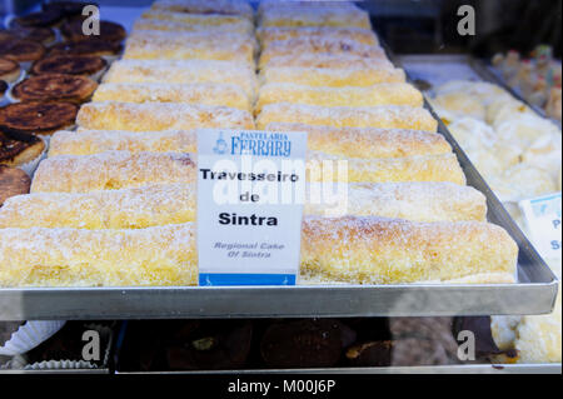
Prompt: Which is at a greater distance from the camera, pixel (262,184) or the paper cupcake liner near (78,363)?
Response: The paper cupcake liner near (78,363)

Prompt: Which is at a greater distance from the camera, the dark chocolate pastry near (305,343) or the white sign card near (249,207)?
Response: The dark chocolate pastry

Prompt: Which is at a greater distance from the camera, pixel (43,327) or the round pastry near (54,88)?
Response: The round pastry near (54,88)

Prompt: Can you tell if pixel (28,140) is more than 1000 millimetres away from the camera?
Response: No

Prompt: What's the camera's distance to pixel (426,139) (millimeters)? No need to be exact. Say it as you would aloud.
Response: Five hundred thirty-six millimetres

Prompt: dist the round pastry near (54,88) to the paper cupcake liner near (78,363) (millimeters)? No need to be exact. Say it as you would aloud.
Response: Two hundred thirty-four millimetres

